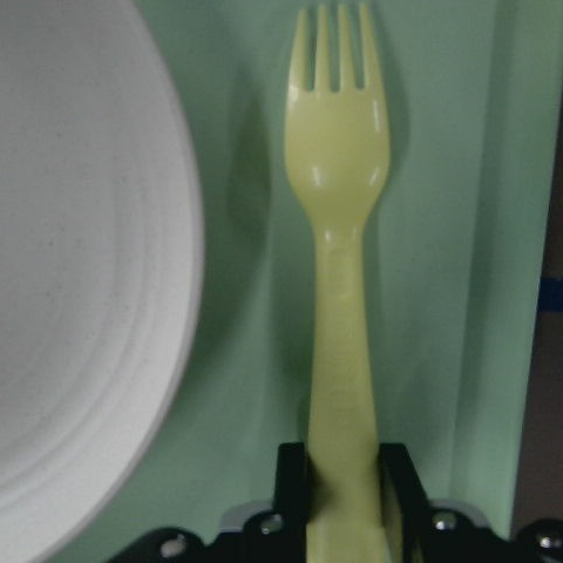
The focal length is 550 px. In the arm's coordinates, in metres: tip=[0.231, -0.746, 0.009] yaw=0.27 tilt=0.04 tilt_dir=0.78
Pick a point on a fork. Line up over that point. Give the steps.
Fork: at (337, 143)
Spot straight below the gripper: (342, 479)
Offset right in the picture ≈ 0.000 m
Offset up in the picture ≈ 0.097 m
Picture right, in the arm's axes = (cos(yaw), sin(yaw)) = (cos(0.27), sin(0.27)) = (0.964, 0.267)
Picture up, in the arm's axes = (-sin(yaw), cos(yaw)) = (-0.267, 0.964)
Move = offset right * picture right + offset up * picture up = 0.000 * (0.964, 0.267) + 0.097 * (-0.267, 0.964) = (-0.026, 0.094) m
Target = tip + move = (0.231, -0.746) + (-0.026, 0.094) = (0.205, -0.652) m
Distance to move = sqrt((-0.026)^2 + 0.094^2) = 0.098 m
Lined up already (within 0.02 m)? 0.098 >= 0.02, so no
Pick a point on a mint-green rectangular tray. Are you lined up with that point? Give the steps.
Mint-green rectangular tray: at (472, 67)
Spot straight below the gripper: (342, 479)
Offset right in the picture ≈ 0.036 m
Offset up in the picture ≈ 0.116 m
Picture right, in the arm's axes = (cos(yaw), sin(yaw)) = (cos(0.27), sin(0.27)) = (0.964, 0.267)
Picture up, in the arm's axes = (-sin(yaw), cos(yaw)) = (-0.267, 0.964)
Move = offset right * picture right + offset up * picture up = 0.036 * (0.964, 0.267) + 0.116 * (-0.267, 0.964) = (0.004, 0.121) m
Target = tip + move = (0.231, -0.746) + (0.004, 0.121) = (0.235, -0.625) m
Distance to move = sqrt(0.004^2 + 0.121^2) = 0.121 m
Lined up (within 0.02 m)? 0.121 >= 0.02, so no
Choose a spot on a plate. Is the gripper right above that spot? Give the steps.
Plate: at (62, 217)
Spot straight below the gripper: (342, 479)
Offset right in the picture ≈ -0.074 m
Offset up in the picture ≈ 0.079 m
Picture right, in the arm's axes = (cos(yaw), sin(yaw)) = (cos(0.27), sin(0.27)) = (0.964, 0.267)
Picture up, in the arm's axes = (-sin(yaw), cos(yaw)) = (-0.267, 0.964)
Move = offset right * picture right + offset up * picture up = -0.074 * (0.964, 0.267) + 0.079 * (-0.267, 0.964) = (-0.092, 0.056) m
Target = tip + move = (0.231, -0.746) + (-0.092, 0.056) = (0.139, -0.690) m
Distance to move = sqrt((-0.092)^2 + 0.056^2) = 0.108 m
Lined up (within 0.02 m)? 0.108 >= 0.02, so no
